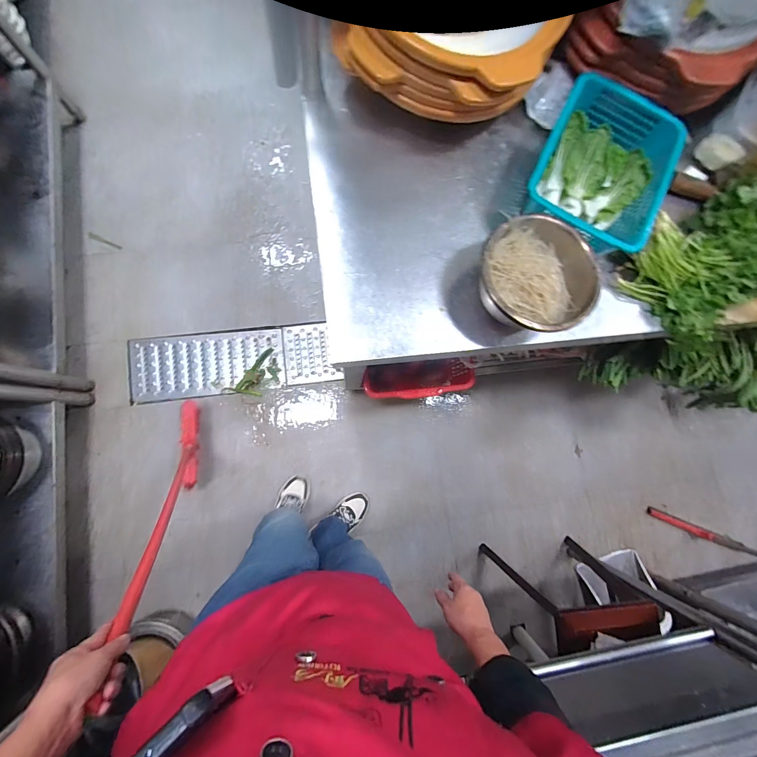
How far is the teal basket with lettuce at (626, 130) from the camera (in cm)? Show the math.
Edge pixels: (655, 104), (586, 241)
Real span ~ 27.2 cm
Apparent span = sqrt((655 - 586)**2 + (241 - 104)**2) = 153 px
Focal length ~ 330 px
Depth = focal length * real span / apparent span = 330 * 27.2 / 153 = 58.7 cm
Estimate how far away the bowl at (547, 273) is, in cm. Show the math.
Edge pixels: (478, 279), (601, 279)
Real span ~ 20.3 cm
Apparent span = 601 - 478 = 123 px
Depth = focal length * real span / apparent span = 330 * 20.3 / 123 = 54.5 cm
